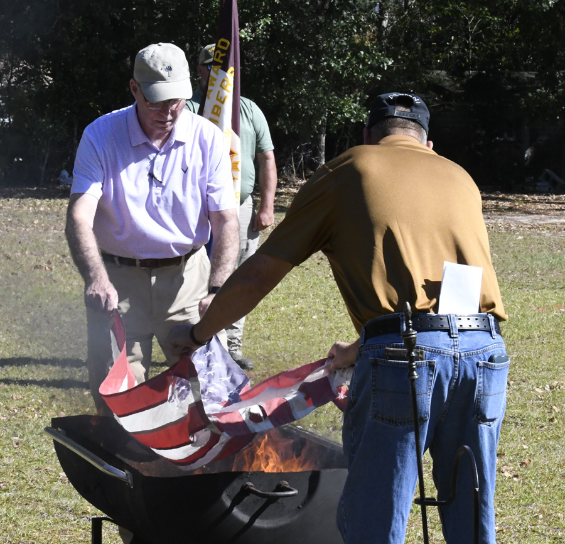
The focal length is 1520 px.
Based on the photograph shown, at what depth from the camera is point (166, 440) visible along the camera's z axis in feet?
18.6

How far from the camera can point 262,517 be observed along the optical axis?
539 cm

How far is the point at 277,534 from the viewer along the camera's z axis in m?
5.44

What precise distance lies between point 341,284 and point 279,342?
32.9 ft

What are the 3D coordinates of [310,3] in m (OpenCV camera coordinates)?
(0.70, -6.72, 37.94)

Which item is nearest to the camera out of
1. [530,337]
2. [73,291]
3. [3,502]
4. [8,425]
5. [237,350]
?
[3,502]

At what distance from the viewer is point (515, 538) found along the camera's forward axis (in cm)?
812

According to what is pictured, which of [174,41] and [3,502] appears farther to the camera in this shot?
[174,41]

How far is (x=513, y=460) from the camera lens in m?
10.1

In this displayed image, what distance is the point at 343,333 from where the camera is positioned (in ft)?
52.9

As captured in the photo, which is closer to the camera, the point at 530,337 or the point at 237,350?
the point at 237,350

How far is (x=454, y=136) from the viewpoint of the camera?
2057 inches

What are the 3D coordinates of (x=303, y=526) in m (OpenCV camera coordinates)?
(0.08, 0.93, 5.55)

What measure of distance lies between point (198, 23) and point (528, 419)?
27.3 metres

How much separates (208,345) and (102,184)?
4.08ft

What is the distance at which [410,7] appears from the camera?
5109cm

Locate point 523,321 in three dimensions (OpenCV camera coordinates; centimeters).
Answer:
(271, 56, 1706)

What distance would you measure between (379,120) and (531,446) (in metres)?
5.59

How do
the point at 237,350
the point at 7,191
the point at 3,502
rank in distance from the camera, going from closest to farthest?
1. the point at 3,502
2. the point at 237,350
3. the point at 7,191

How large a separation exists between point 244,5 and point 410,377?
104 feet

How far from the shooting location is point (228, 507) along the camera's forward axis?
5.20 metres

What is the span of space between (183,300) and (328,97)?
30.6 meters

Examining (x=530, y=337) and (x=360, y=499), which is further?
(x=530, y=337)
